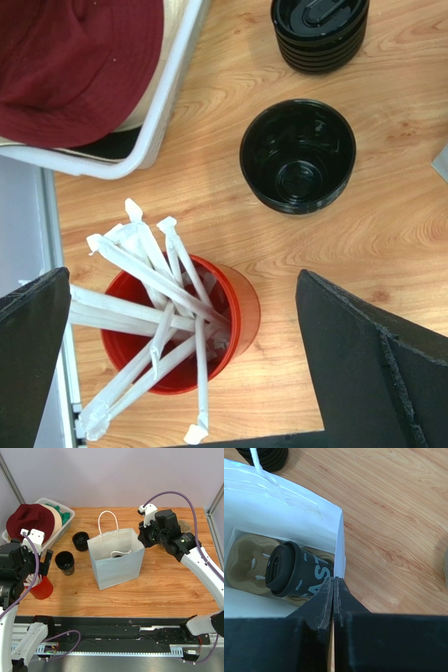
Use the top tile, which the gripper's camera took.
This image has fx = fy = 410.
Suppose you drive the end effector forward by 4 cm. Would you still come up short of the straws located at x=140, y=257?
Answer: yes
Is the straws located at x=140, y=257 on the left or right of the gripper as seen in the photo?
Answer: Looks like left.
